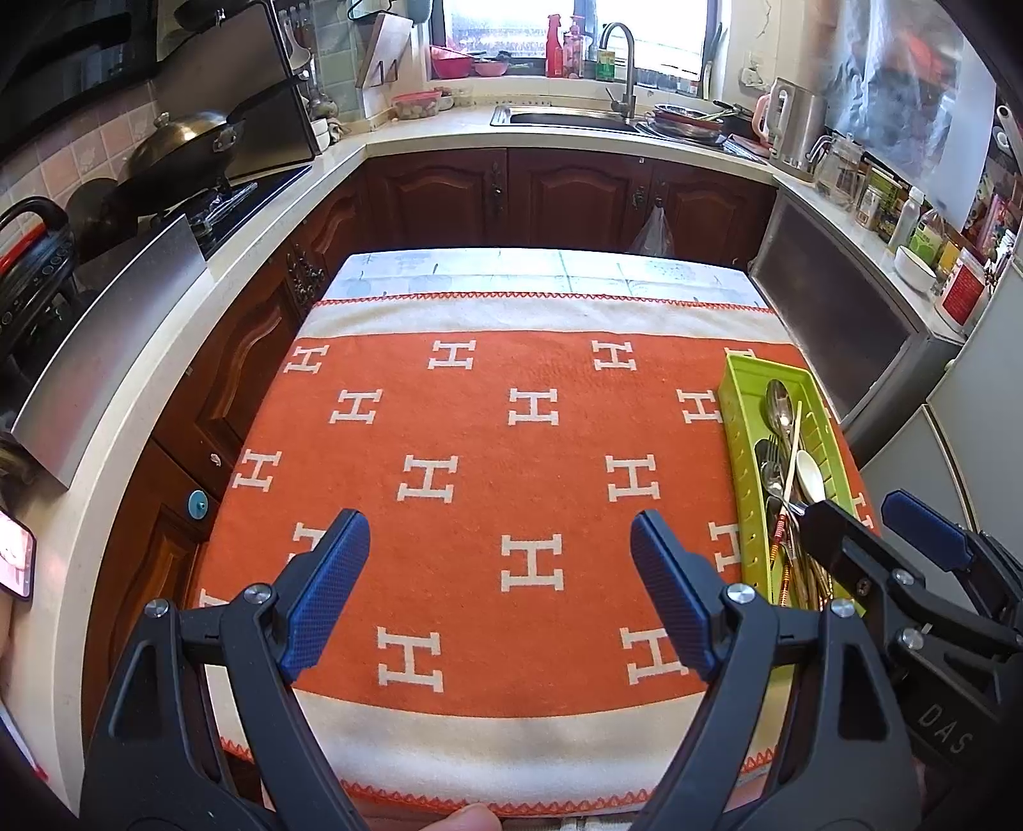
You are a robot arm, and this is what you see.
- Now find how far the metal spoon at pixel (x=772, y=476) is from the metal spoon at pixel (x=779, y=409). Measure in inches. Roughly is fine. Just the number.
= 4
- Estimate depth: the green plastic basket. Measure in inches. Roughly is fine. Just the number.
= 15
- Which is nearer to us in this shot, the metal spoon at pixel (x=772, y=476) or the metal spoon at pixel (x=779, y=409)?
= metal spoon at pixel (x=772, y=476)
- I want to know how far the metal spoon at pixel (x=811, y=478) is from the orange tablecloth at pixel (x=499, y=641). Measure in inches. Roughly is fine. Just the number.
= 13
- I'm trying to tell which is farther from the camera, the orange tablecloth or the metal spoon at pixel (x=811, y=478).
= metal spoon
